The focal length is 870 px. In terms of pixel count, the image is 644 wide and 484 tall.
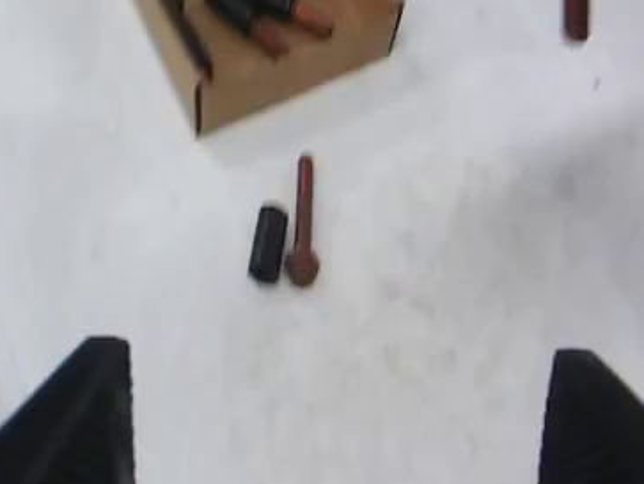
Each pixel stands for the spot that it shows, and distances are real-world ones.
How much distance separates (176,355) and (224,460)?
2.07 inches

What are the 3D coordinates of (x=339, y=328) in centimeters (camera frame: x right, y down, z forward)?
(0.9, 4.1, 42.8)

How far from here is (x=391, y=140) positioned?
19.28 inches

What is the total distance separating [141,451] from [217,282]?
8.6 centimetres

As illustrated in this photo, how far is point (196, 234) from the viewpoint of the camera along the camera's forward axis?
447 mm

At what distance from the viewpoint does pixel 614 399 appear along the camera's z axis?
0.341ft

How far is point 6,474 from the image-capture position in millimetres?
89

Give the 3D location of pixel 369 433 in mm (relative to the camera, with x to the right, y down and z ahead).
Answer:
(22, 85, 405)

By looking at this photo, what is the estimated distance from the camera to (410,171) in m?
0.481

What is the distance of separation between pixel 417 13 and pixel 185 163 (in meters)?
0.186

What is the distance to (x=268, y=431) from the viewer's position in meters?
0.401

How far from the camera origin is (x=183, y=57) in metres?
0.445

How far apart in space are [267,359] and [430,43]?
23.0 cm

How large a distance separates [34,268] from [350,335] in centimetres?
15.5

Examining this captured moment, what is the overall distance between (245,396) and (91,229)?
11.6 centimetres

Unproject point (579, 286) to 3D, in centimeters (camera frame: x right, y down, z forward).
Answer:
(13.2, 2.2, 45.3)

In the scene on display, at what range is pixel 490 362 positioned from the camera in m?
0.427

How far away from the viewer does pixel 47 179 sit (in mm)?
454
